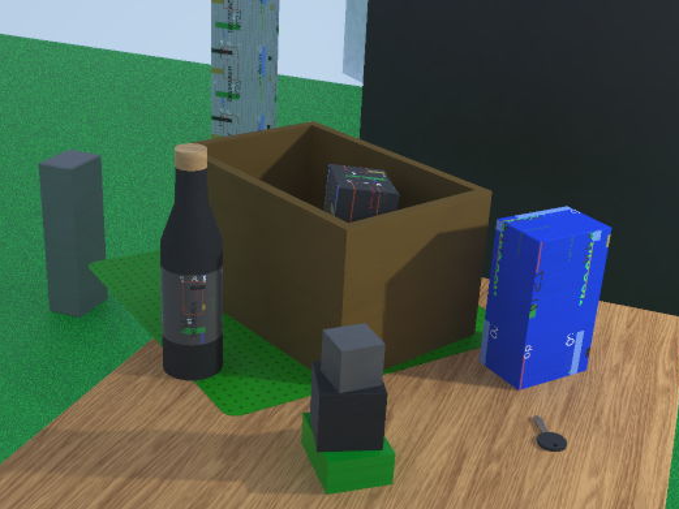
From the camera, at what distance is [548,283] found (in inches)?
38.10

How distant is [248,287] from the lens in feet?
3.54

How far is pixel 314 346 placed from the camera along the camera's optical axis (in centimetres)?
100.7

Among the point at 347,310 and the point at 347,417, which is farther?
the point at 347,310

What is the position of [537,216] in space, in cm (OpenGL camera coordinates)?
(19.9, 3.8, -100.2)

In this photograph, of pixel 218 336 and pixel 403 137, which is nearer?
pixel 218 336

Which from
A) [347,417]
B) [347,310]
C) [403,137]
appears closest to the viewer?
[347,417]

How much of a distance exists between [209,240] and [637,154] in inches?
31.37

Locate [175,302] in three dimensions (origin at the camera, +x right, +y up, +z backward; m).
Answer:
(-0.158, -0.046, -0.959)

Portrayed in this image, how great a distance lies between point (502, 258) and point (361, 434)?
10.28 inches

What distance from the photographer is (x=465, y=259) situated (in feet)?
3.46

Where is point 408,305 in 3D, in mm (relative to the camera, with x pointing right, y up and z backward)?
(71, -52, -1020)

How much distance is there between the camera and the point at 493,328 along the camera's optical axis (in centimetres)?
102.5

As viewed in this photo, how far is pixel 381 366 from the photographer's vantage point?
0.82 meters

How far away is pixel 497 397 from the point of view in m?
0.99

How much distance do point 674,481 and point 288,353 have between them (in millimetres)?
1688

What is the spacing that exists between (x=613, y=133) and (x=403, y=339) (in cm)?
62.9

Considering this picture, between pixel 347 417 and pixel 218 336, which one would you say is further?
pixel 218 336

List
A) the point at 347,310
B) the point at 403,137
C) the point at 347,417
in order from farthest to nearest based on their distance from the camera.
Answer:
the point at 403,137 > the point at 347,310 > the point at 347,417

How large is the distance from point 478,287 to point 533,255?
0.473 ft

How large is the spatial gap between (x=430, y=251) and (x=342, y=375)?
0.803 ft

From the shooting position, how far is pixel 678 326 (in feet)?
3.80

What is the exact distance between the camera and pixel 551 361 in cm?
101.5
